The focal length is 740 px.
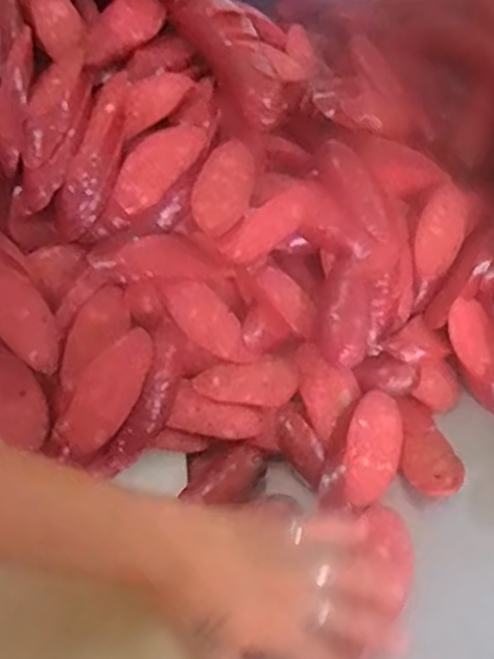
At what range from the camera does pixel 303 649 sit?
42.6 centimetres

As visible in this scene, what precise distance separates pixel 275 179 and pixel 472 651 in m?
0.354

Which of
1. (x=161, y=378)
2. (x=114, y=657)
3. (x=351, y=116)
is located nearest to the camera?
(x=114, y=657)

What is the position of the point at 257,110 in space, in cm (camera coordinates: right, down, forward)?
(0.8, -15.8, 53.0)

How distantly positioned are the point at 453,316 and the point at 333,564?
0.205 m

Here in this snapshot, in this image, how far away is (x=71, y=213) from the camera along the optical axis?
0.513 meters

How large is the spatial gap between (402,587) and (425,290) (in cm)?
22.2

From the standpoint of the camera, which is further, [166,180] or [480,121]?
[480,121]

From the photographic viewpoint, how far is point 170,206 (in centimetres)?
53.1

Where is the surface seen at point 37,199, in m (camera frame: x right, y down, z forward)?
(-0.143, -0.089, 0.516)

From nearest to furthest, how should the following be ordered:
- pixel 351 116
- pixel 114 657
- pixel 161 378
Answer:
pixel 114 657 < pixel 161 378 < pixel 351 116

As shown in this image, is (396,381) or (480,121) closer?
(396,381)

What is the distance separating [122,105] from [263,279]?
6.13 inches

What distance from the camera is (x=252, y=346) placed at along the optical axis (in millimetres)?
535

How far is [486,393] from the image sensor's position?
21.13 inches

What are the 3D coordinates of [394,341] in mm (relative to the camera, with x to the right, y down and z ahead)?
(107, 9, 530)

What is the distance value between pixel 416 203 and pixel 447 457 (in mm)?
207

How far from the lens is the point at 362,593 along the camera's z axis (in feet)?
1.442

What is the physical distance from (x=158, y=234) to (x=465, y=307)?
0.752 ft

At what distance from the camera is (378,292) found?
53.1 centimetres

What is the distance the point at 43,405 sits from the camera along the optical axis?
50.4 cm

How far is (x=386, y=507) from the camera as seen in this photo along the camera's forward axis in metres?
0.497

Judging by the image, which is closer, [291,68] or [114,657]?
[114,657]
